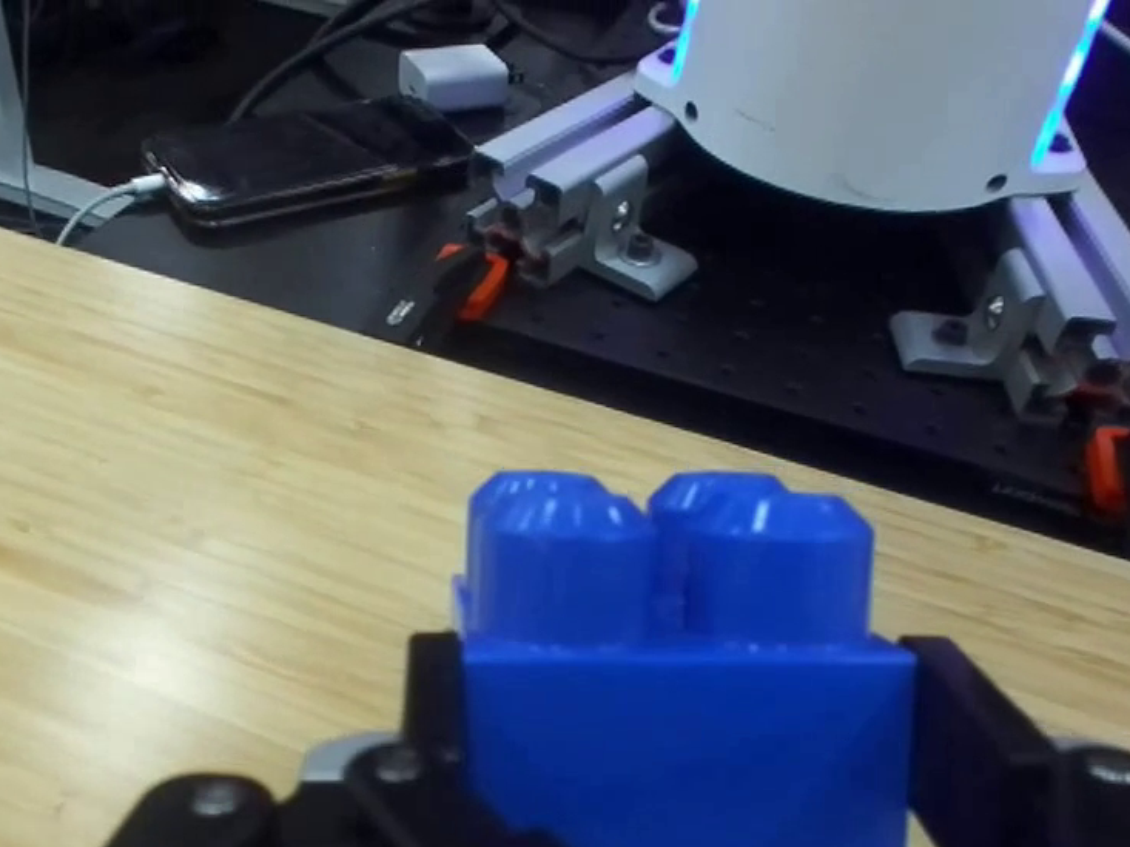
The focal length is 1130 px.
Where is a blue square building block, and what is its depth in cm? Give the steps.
Pixel: (689, 773)
Edge pixels: (466, 693), (911, 693)
Size in the image = 911 - 466 = 445 px
Physical size: about 6.0 cm
Distance from the camera = focal length * physical size / size in the image = 1130 * 6.0 / 445 = 15.2 cm
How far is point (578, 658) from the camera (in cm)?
14.8
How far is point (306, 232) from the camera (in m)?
0.503
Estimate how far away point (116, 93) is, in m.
2.057
